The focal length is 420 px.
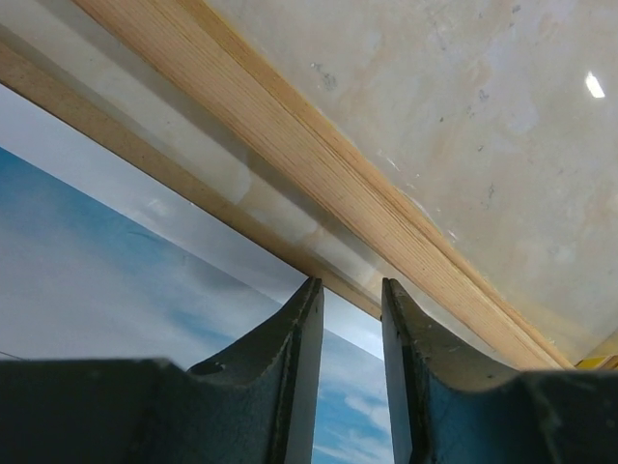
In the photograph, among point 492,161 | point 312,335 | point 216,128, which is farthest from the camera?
point 492,161

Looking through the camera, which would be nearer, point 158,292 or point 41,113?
point 41,113

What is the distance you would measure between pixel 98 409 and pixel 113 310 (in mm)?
121

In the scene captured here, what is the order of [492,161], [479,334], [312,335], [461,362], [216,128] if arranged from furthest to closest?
[479,334] > [492,161] > [216,128] > [312,335] > [461,362]

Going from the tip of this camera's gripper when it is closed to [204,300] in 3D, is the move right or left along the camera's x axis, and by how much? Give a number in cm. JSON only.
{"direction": "left", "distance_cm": 5.2}

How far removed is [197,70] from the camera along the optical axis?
11.6cm

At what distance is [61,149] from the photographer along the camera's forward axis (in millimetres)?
119

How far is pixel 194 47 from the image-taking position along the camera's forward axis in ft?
0.372

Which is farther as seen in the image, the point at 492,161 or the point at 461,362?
the point at 492,161

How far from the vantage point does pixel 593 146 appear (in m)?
0.161

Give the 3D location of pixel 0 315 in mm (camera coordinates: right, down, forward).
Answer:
(-93, 25, 136)

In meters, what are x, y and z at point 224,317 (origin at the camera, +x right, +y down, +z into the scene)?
(-0.030, 0.031, 0.156)

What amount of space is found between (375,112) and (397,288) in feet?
0.190

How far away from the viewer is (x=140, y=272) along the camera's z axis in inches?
5.50

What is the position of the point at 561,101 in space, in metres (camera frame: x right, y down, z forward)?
(0.096, -0.050, 0.149)

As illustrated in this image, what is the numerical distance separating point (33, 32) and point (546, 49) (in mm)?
154

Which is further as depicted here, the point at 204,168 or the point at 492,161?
the point at 492,161

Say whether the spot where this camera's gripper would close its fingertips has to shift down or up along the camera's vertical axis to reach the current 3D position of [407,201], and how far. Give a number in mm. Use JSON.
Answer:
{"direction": "up", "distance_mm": 31}

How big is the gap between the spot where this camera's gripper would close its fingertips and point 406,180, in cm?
4.3

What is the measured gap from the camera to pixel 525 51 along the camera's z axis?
0.137 m

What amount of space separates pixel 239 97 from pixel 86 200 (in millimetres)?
53

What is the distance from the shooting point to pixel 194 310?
0.151 m

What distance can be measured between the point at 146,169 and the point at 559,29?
0.475ft

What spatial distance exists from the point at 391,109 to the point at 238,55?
0.052 metres

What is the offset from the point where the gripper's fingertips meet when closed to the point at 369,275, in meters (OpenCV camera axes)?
(0.009, -0.002, 0.017)

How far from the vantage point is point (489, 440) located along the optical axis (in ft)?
0.129

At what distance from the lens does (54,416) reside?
0.033 meters
